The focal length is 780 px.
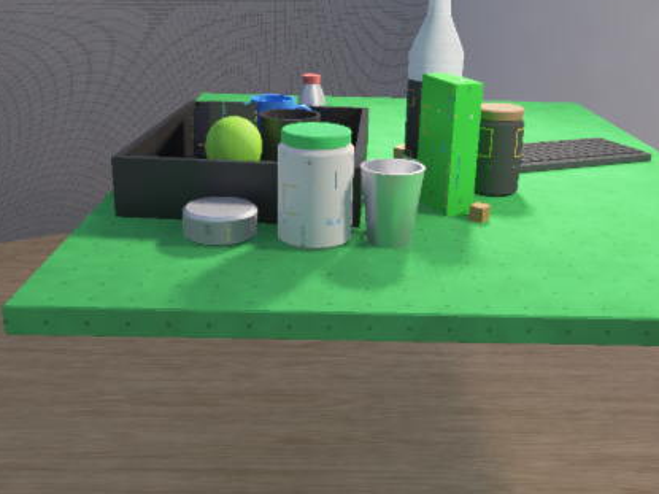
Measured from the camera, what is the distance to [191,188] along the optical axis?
0.948 m

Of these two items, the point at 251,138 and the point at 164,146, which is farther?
the point at 164,146

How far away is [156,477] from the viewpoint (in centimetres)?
194.3

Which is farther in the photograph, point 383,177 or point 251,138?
point 251,138

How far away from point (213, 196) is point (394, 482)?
1.218m

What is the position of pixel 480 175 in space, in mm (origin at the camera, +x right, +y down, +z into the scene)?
(209, -99, 1080)

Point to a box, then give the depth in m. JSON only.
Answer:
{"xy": [448, 142], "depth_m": 0.972}

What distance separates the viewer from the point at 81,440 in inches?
81.95

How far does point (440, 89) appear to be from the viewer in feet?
3.208

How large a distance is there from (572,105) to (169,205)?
3.854 ft

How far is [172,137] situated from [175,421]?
3.955 feet

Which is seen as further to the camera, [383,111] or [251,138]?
[383,111]

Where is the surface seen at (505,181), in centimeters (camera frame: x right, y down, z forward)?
(24.3, -9.0, 107.5)

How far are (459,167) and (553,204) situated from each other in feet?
0.557

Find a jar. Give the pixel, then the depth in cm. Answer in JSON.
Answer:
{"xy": [315, 186], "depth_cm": 84.1}

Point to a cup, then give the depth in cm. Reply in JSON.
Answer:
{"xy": [391, 200], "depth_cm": 85.7}

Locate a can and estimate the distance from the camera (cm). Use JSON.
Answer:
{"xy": [219, 221], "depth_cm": 86.4}

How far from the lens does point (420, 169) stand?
34.84 inches

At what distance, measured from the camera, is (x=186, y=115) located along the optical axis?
1.251 m

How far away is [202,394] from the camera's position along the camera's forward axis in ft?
7.573

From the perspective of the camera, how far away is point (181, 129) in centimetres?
122.5
